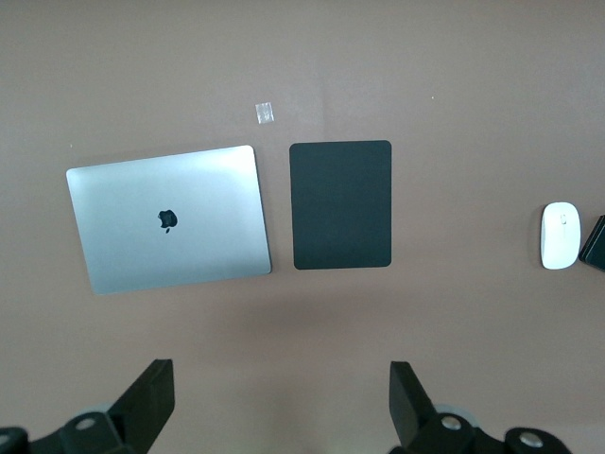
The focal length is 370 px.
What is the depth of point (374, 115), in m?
0.576
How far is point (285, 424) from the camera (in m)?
0.666
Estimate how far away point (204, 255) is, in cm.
60.1
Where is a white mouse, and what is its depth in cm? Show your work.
Position in the image: (561, 232)
Opposite edges: (560, 202), (560, 269)
Apparent span = 269 − 202 = 67 px
True span ≈ 11.1 cm
Depth = focal length × true span ÷ apparent span = 370 × 11.1 ÷ 67 = 61.3 cm
